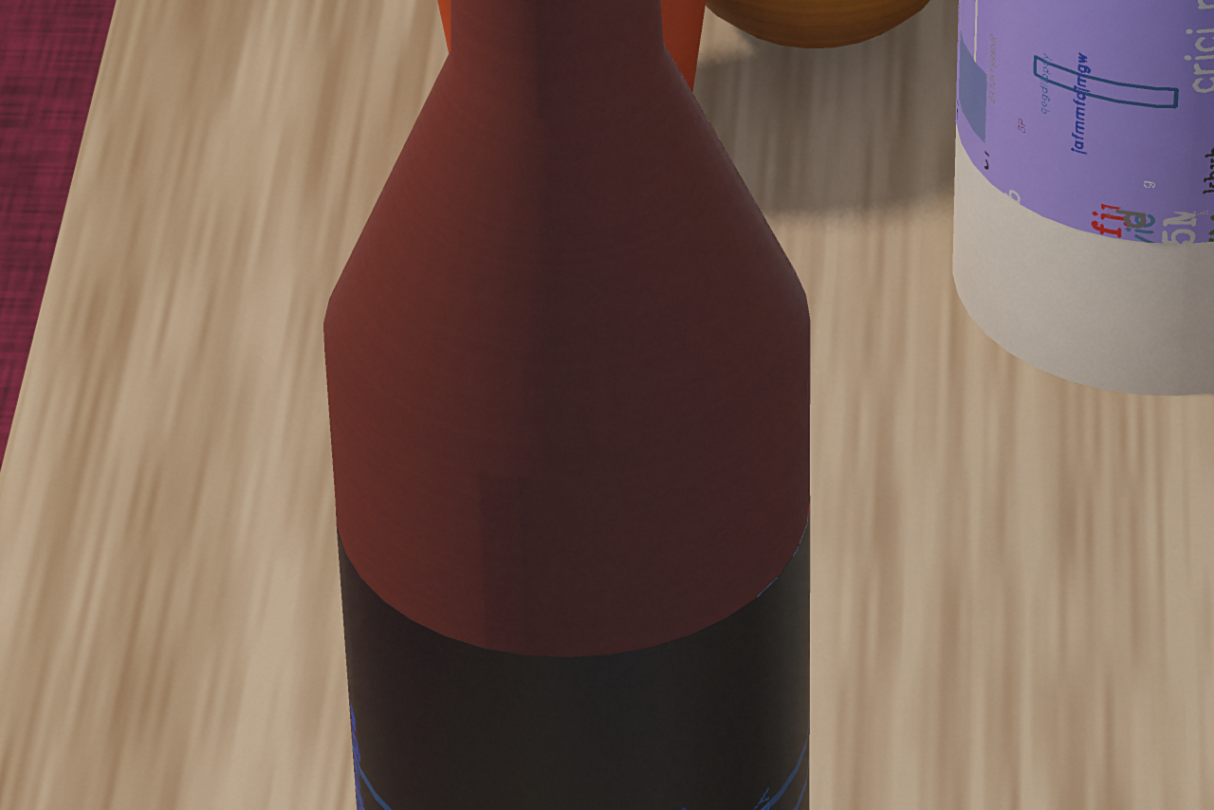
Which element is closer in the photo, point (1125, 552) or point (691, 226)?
point (691, 226)

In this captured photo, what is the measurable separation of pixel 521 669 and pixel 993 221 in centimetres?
30.4

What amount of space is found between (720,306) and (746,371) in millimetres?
12

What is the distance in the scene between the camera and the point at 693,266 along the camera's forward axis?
78.7cm

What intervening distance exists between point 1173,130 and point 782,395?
0.269 metres

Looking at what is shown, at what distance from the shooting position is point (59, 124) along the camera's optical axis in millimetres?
2239

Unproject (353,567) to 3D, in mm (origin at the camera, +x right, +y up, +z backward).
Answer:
(-40, -26, -828)

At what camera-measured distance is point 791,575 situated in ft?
2.721

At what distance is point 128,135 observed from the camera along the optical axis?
117.4 cm

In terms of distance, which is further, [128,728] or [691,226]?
[128,728]

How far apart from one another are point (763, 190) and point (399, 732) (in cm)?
33.8

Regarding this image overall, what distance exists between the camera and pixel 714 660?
82.0 cm

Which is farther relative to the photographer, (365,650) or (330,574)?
(330,574)

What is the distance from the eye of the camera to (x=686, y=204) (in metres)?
0.785

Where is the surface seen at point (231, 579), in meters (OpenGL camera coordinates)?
(-0.076, -0.035, -1.055)

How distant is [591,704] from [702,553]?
3.2cm

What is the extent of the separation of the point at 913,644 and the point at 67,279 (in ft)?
0.708

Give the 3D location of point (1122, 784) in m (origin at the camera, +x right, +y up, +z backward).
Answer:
(0.099, -0.073, -1.003)

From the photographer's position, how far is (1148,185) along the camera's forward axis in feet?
3.480

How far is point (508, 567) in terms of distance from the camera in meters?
0.800

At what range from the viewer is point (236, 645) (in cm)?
104.0
